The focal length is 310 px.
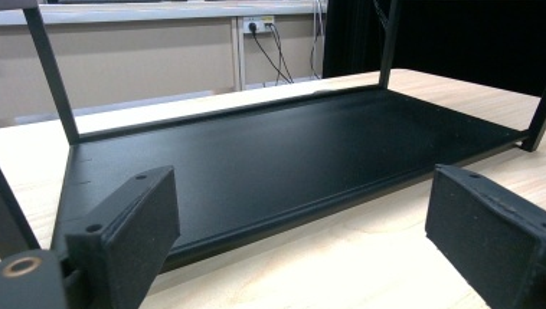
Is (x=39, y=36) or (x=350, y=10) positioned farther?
(x=350, y=10)

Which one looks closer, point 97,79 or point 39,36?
point 39,36

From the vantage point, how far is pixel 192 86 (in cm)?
140.1

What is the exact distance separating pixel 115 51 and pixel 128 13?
0.15 m

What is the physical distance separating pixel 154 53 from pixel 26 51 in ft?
1.39

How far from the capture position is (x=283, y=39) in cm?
151.2

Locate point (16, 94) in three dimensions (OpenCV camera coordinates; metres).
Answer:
(-0.926, -0.219, 1.129)

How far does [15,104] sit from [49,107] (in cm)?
10.3

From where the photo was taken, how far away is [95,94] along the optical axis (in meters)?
1.24

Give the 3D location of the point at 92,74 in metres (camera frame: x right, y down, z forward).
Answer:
(-0.694, -0.311, 1.205)

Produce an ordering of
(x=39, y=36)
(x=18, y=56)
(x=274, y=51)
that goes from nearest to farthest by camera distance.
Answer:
(x=39, y=36)
(x=18, y=56)
(x=274, y=51)

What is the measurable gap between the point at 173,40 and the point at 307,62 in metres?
0.68

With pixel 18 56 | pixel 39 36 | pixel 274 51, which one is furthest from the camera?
pixel 274 51

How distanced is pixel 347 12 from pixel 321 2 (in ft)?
0.79

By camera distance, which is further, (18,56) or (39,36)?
(18,56)

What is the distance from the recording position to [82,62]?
117.6 cm

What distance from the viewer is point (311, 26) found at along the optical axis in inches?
61.19

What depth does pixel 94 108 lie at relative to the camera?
49.59 inches

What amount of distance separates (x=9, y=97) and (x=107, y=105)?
0.31 meters

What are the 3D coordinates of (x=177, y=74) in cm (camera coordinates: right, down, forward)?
(-40.8, -34.7, 134.8)

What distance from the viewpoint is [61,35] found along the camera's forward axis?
1.12 m

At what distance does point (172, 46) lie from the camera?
1.29 m

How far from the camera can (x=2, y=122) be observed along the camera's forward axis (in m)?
1.15
